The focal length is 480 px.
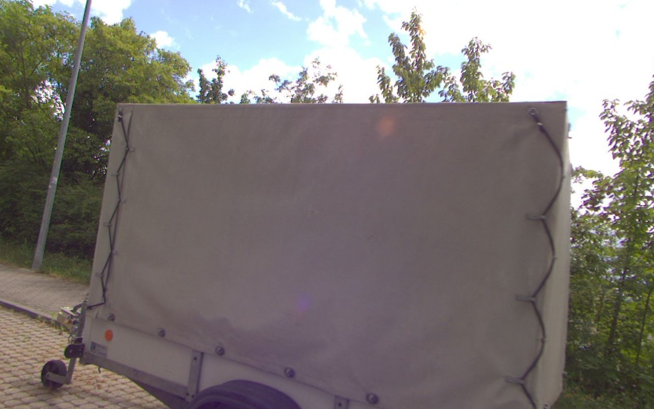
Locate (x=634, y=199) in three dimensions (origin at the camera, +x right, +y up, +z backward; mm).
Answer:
(4243, 68, -6676)

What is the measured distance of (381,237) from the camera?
2.08 metres

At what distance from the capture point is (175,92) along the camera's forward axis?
11408 millimetres

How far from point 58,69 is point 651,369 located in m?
13.7

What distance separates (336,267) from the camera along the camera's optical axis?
84.7 inches

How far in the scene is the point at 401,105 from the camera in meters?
2.12

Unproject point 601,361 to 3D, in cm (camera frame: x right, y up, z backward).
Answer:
(329, -181, -573)

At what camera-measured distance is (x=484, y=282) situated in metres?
1.89

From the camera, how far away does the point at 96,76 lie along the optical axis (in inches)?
466

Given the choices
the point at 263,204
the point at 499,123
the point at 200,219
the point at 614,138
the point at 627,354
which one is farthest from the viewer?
the point at 614,138

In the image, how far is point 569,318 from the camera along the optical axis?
2667mm

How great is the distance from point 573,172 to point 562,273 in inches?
14.7

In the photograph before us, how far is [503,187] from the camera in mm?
1900

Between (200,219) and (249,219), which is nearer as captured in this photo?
(249,219)

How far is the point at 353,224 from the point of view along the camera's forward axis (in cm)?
215

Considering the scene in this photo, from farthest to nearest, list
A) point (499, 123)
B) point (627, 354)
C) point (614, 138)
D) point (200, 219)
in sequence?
point (614, 138) → point (627, 354) → point (200, 219) → point (499, 123)

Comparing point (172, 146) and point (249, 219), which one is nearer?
point (249, 219)

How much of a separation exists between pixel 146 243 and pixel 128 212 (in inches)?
9.8

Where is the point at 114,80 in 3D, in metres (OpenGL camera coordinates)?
(-4.69, 2.61, -10.72)

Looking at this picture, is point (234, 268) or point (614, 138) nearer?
point (234, 268)

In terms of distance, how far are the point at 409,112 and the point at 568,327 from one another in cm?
154

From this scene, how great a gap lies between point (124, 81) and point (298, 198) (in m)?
9.79

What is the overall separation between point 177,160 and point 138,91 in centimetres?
1050
